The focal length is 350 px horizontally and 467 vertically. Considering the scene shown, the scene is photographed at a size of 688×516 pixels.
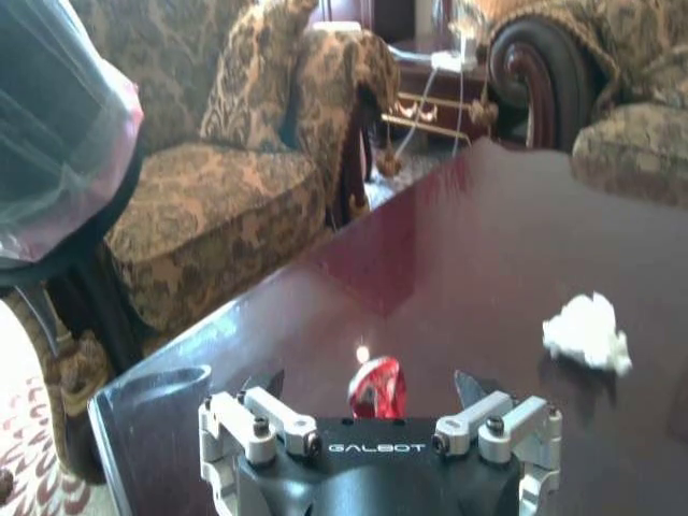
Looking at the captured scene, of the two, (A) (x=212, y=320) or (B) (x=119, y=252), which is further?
(B) (x=119, y=252)

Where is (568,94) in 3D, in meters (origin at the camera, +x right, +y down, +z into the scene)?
(0.674, -0.387, 1.074)

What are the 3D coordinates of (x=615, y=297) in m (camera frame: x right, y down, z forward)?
(0.321, 0.032, 0.419)

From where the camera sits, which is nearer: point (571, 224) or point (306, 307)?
point (306, 307)

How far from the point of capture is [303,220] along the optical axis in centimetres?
100.7

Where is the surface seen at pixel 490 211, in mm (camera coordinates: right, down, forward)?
(241, -65, 595)

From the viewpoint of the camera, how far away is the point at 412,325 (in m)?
0.415

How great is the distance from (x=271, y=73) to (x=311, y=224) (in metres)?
0.375

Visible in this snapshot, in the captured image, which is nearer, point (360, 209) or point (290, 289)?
point (290, 289)

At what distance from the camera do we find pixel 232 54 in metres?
1.169

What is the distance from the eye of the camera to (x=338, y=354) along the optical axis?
39.5 centimetres

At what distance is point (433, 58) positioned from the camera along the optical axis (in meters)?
1.503

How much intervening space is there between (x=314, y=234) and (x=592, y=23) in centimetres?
98.7

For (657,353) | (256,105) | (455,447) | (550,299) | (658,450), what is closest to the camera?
(455,447)

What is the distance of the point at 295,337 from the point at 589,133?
3.475 feet

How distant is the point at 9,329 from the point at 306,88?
4.634 feet

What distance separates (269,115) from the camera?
1.079 m

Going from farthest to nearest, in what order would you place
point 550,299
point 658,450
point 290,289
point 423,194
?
point 423,194 > point 290,289 > point 550,299 > point 658,450

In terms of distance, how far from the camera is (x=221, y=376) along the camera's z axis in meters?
0.388

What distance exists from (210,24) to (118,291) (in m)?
0.887

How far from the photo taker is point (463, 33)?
1.720m

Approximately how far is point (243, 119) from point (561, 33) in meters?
0.991

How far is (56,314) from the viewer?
0.662 m
